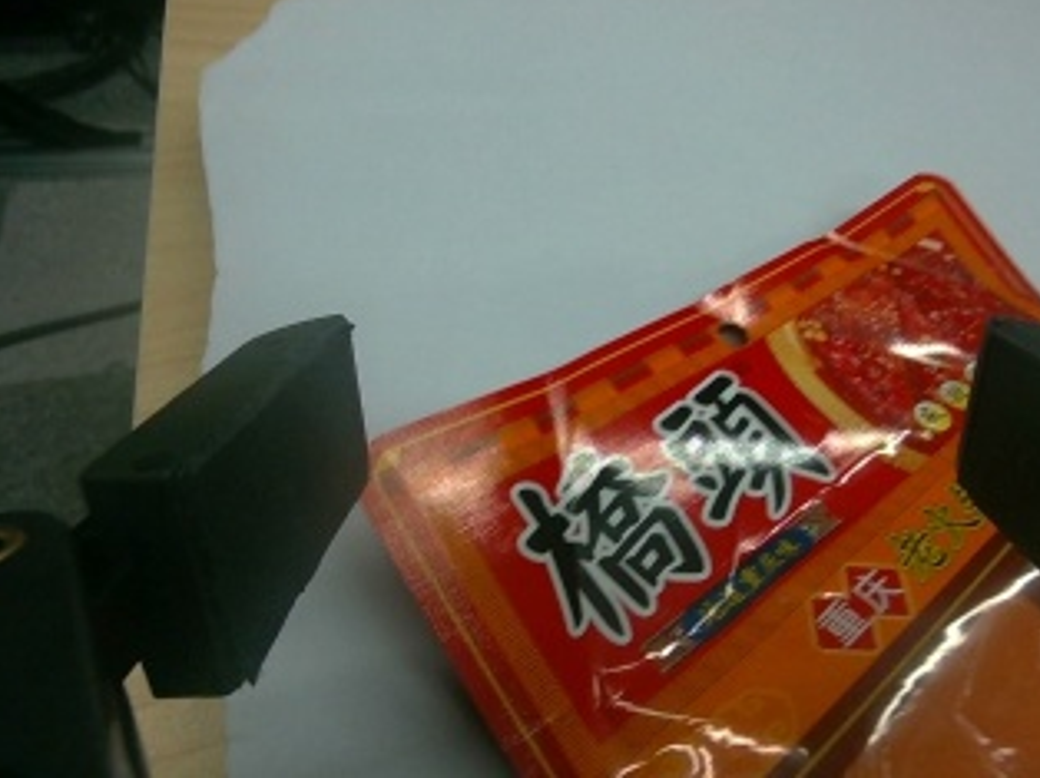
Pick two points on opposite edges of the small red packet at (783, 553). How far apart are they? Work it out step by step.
Real size ≈ 9.4 cm
Opposite edges: (668, 316), (870, 733)
Apparent size = √((870 - 668)² + (733 - 316)²) = 463 px
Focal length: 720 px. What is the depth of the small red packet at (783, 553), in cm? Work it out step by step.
Depth = focal length × real size / apparent size = 720 × 9.4 / 463 = 14.6 cm
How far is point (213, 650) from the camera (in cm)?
6.5
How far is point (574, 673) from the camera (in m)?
0.116
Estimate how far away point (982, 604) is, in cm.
13.1
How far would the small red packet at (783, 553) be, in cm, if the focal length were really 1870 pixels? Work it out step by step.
Depth = focal length × real size / apparent size = 1870 × 9.4 / 463 = 38.0 cm
